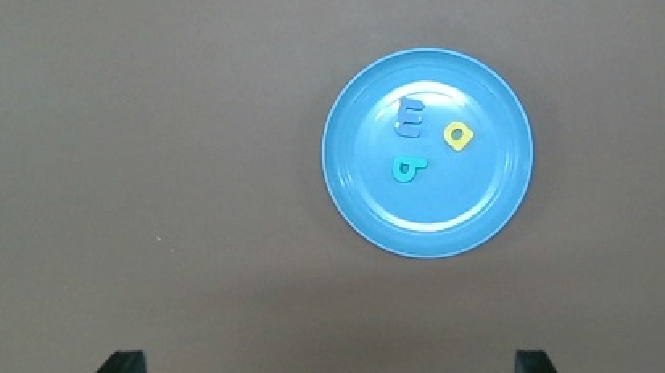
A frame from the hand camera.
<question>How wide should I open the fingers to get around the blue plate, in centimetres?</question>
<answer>19.8cm.</answer>
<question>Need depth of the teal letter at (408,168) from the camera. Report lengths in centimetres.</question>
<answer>60.3cm.</answer>
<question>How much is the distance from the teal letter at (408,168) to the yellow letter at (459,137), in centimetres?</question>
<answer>5.8cm.</answer>
